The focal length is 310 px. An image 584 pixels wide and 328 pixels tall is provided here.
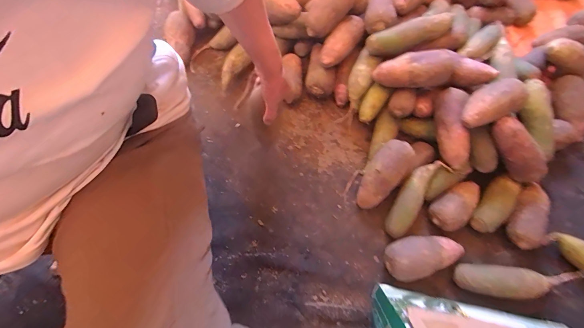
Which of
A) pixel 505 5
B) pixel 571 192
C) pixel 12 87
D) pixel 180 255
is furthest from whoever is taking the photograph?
pixel 505 5

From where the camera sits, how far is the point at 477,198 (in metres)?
0.65

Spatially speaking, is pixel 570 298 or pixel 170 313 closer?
pixel 170 313

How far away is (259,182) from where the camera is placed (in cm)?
70.4

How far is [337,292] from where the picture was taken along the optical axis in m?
0.62

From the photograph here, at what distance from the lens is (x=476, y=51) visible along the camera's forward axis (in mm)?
722

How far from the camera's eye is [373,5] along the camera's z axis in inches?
28.33

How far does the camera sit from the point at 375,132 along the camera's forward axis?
2.360ft

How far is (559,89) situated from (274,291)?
0.87 metres

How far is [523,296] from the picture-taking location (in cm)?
57.9

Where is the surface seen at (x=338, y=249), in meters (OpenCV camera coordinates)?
(0.099, 0.181, 0.658)

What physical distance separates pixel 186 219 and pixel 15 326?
567mm

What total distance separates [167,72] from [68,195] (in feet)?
0.53

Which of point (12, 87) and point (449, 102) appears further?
point (449, 102)

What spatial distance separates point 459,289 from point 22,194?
0.73m

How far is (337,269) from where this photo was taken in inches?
25.22

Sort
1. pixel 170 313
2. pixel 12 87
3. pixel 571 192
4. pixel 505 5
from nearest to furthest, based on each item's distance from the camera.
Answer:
pixel 12 87, pixel 170 313, pixel 571 192, pixel 505 5

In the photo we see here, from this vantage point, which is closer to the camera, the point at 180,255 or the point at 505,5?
the point at 180,255

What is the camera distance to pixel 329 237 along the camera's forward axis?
66.7 centimetres

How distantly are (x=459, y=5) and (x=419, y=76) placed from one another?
392 millimetres

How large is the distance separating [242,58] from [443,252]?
0.61 metres

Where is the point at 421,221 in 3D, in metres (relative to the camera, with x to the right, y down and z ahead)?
(0.292, 0.129, 0.699)

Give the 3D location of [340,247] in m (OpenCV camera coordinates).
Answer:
(0.103, 0.178, 0.660)
